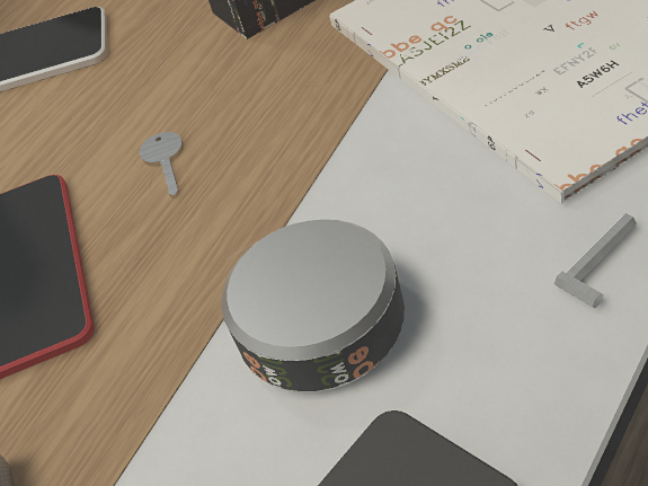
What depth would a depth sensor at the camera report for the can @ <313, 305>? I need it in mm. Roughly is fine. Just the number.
419
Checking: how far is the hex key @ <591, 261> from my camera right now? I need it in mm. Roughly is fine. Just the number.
436
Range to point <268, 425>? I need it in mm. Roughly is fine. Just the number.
423
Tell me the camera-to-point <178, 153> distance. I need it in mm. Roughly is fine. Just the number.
567
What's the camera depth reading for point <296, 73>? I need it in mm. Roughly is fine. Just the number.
599
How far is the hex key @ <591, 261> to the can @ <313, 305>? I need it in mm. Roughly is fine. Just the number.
136
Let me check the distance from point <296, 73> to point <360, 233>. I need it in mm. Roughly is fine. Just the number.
193
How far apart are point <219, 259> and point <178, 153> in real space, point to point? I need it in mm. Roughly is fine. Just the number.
99
